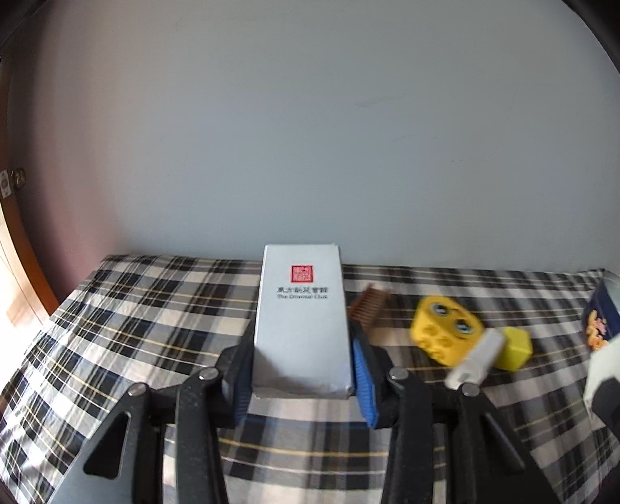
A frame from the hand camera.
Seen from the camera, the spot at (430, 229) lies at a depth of 11.0 in.
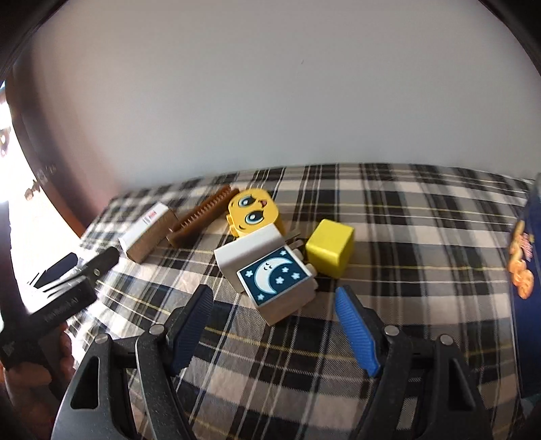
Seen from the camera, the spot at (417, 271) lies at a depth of 5.0 in.
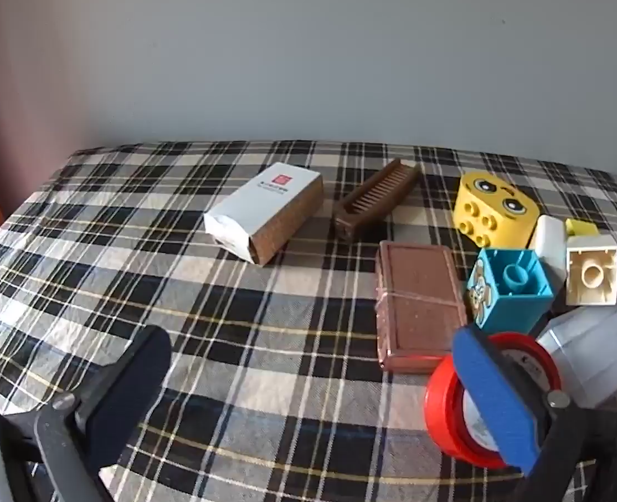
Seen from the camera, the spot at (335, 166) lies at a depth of 11.3 in.
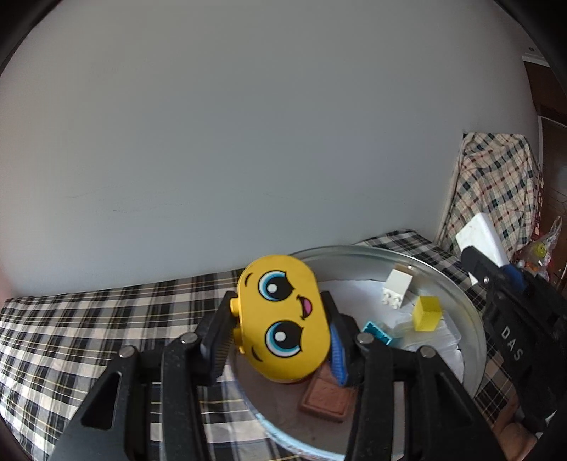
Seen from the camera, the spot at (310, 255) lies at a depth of 11.0 in.
